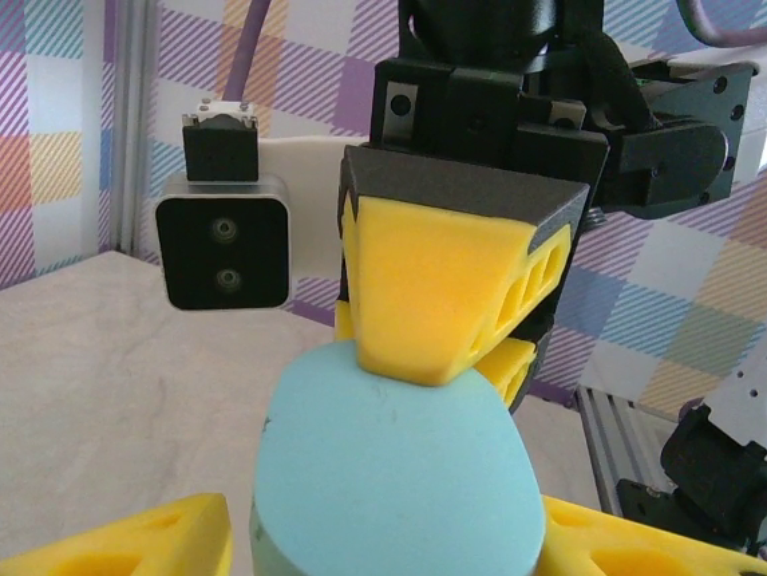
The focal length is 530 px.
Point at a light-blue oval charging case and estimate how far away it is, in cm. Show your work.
Location: (398, 516)
Opposite edges: (254, 492), (538, 492)
Apparent size = 538 − 254 = 284 px
Physical size ≈ 3.8 cm
Distance = focal length × physical size ÷ apparent size = 530 × 3.8 ÷ 284 = 7.1 cm
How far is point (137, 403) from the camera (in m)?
0.493
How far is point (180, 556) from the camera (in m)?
0.069
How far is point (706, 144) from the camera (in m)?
0.209
